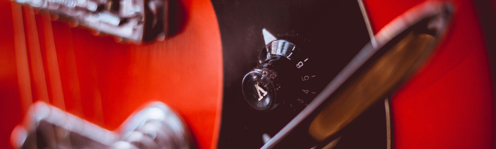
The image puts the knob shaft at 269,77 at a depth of 12.7 cm.
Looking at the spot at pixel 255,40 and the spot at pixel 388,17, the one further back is the spot at pixel 255,40.
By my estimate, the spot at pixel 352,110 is 11.9 cm from the camera.
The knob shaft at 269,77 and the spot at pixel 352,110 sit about 3.0 cm from each other.
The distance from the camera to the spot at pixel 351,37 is 12.2 cm.
